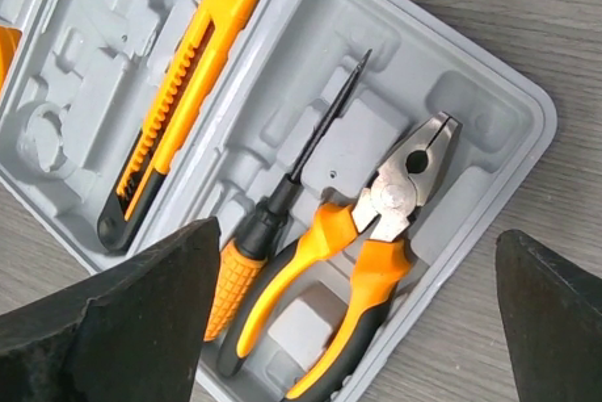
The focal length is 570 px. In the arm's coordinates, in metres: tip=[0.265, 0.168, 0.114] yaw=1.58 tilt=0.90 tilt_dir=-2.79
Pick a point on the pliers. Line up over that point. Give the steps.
Pliers: at (403, 184)
Spot straight below the gripper: (441, 206)
Gap right in the picture ≈ -0.014 m
Gap up in the picture ≈ 0.009 m
Picture right, in the arm's axes = (cos(yaw), sin(yaw)) = (cos(1.58), sin(1.58)) = (-0.009, 1.000)
Picture up, in the arm's axes = (-sin(yaw), cos(yaw)) = (-1.000, -0.009)
Move = gap right × picture right + gap up × picture up = -0.014 × (-0.009, 1.000) + 0.009 × (-1.000, -0.009) = (-0.009, -0.014) m
Target = tip + move = (0.265, 0.168) + (-0.009, -0.014) = (0.256, 0.154) m
Length of the move = √((-0.009)² + (-0.014)²) = 0.017 m
Lined up already (within 0.02 m)? 0.017 < 0.02, so yes
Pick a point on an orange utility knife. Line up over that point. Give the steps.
Orange utility knife: at (222, 15)
Spot straight below the gripper: (441, 206)
Gap right in the picture ≈ -0.094 m
Gap up in the picture ≈ 0.081 m
Picture right, in the arm's axes = (cos(yaw), sin(yaw)) = (cos(1.58), sin(1.58)) = (-0.009, 1.000)
Picture up, in the arm's axes = (-sin(yaw), cos(yaw)) = (-1.000, -0.009)
Move = gap right × picture right + gap up × picture up = -0.094 × (-0.009, 1.000) + 0.081 × (-1.000, -0.009) = (-0.080, -0.095) m
Target = tip + move = (0.265, 0.168) + (-0.080, -0.095) = (0.185, 0.073) m
Length of the move = √((-0.080)² + (-0.095)²) = 0.124 m
Lined up already (within 0.02 m)? 0.124 ≥ 0.02, so no
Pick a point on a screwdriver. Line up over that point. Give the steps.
Screwdriver: at (249, 250)
Spot straight below the gripper: (441, 206)
Gap right in the picture ≈ -0.086 m
Gap up in the picture ≈ -0.023 m
Picture right, in the arm's axes = (cos(yaw), sin(yaw)) = (cos(1.58), sin(1.58)) = (-0.009, 1.000)
Picture up, in the arm's axes = (-sin(yaw), cos(yaw)) = (-1.000, -0.009)
Move = gap right × picture right + gap up × picture up = -0.086 × (-0.009, 1.000) + (-0.023) × (-1.000, -0.009) = (0.024, -0.086) m
Target = tip + move = (0.265, 0.168) + (0.024, -0.086) = (0.289, 0.082) m
Length of the move = √(0.024² + (-0.086)²) = 0.089 m
Lined up already (within 0.02 m)? 0.089 ≥ 0.02, so no
